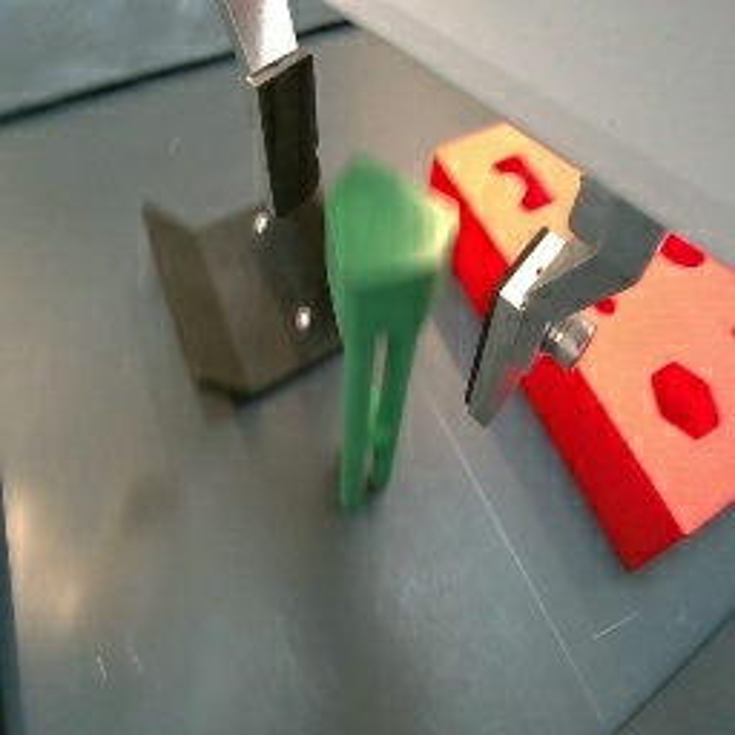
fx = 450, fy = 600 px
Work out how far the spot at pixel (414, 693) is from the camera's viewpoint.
around 21.7 cm

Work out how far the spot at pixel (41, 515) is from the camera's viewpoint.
around 24.4 cm

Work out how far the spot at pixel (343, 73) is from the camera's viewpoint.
around 43.7 cm

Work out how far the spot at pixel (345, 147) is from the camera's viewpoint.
around 38.9 cm

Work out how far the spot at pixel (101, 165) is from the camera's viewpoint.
around 36.6 cm

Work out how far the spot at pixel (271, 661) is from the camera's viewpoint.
around 22.0 cm

